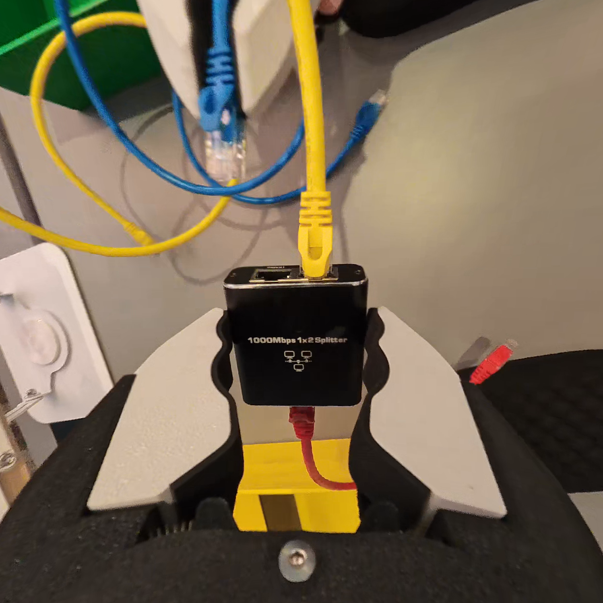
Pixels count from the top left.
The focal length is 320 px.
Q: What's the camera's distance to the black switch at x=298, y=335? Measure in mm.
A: Around 124 millimeters.
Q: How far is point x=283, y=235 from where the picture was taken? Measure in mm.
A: It's roughly 330 millimeters from the lens.
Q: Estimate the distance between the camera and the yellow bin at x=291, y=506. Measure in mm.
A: About 350 millimeters.
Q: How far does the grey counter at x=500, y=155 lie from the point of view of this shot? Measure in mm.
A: Around 276 millimeters.
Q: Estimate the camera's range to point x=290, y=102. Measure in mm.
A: That's 313 millimeters.
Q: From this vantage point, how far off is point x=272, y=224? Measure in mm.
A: Somewhere near 332 millimeters.
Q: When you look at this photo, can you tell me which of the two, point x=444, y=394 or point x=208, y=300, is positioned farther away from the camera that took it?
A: That's point x=208, y=300.
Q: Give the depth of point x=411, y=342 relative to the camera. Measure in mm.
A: That's 105 millimeters.
